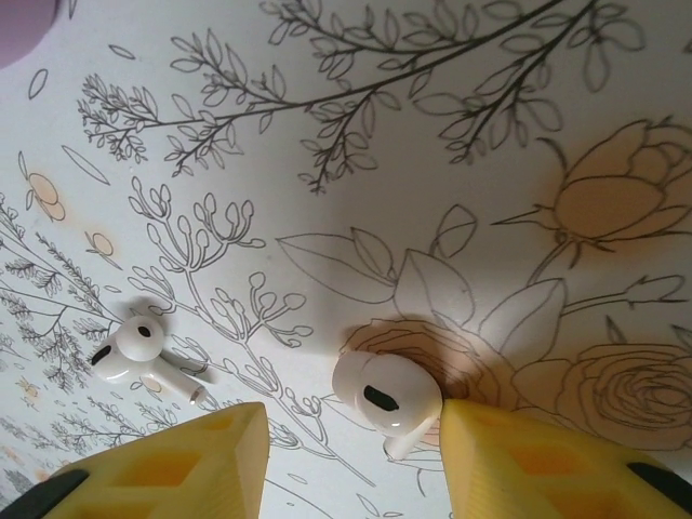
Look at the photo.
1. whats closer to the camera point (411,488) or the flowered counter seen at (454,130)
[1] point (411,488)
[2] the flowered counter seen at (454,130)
2
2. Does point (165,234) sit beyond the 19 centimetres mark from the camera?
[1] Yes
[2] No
2
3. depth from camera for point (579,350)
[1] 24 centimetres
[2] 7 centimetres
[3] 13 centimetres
2
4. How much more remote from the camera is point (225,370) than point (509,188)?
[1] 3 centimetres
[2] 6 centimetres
2
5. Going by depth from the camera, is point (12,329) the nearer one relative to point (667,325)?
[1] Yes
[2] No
2
